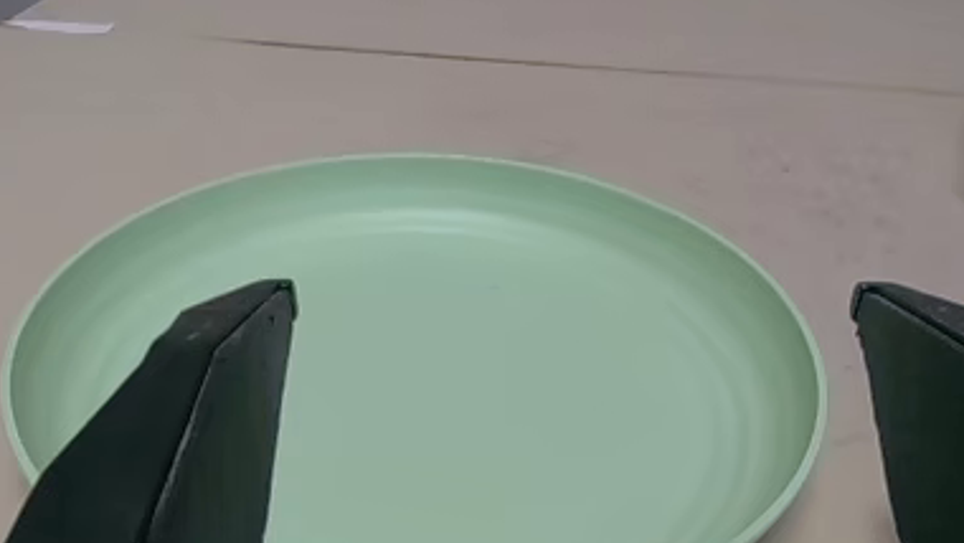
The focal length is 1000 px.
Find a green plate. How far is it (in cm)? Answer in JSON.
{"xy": [559, 394], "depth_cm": 25.5}
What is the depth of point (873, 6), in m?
0.638
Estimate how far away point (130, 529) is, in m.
0.078
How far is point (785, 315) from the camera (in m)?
0.256
